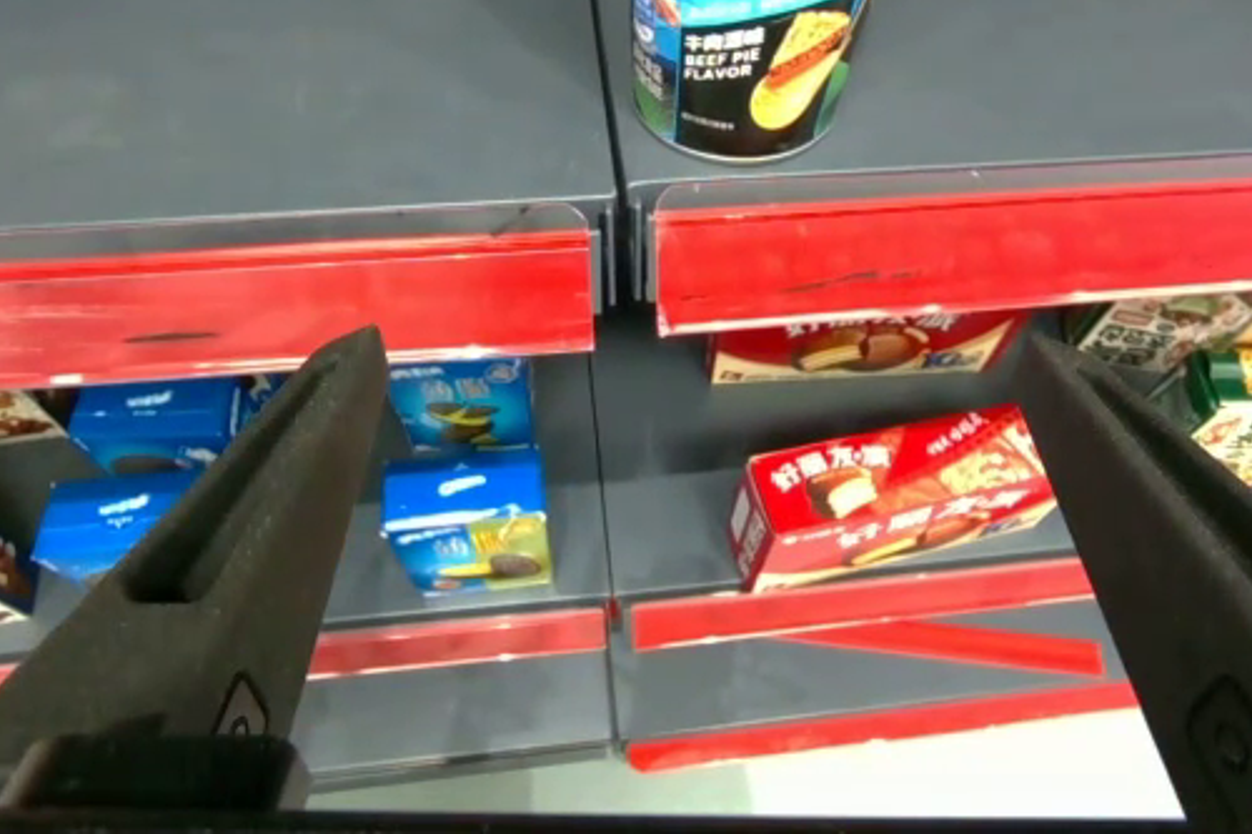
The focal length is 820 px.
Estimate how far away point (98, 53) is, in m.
0.269
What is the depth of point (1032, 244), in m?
0.258
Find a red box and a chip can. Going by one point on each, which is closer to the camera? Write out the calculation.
Red box: pixel (877, 497), depth ≈ 52.3 cm
Chip can: pixel (747, 3), depth ≈ 20.7 cm
Comparison: 20.7 < 52.3
Answer: chip can
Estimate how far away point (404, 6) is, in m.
0.287
